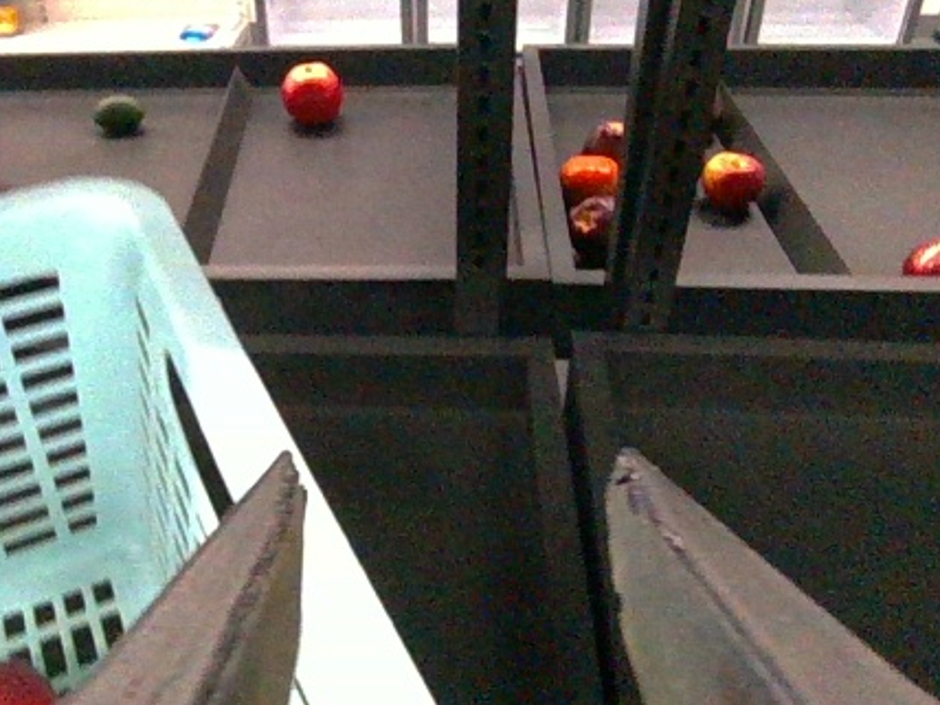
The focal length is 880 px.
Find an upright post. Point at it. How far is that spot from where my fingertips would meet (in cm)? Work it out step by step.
Where the fingertips would meet: pixel (437, 474), depth ≈ 10.0 cm
Upright post: pixel (490, 69), depth ≈ 69.6 cm
Ahead = object depth − fingertip depth = 69.6 − 10.0 = 59.6 cm
Right of the fingertips ≈ 8.9 cm
Down from the fingertips ≈ -18.9 cm
Distance = √(ahead² + right² + down²) = √(59.6² + 8.9² + (-18.9)²) = 63.2 cm
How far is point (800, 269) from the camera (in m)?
0.981
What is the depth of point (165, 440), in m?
0.343
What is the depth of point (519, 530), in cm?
69.5
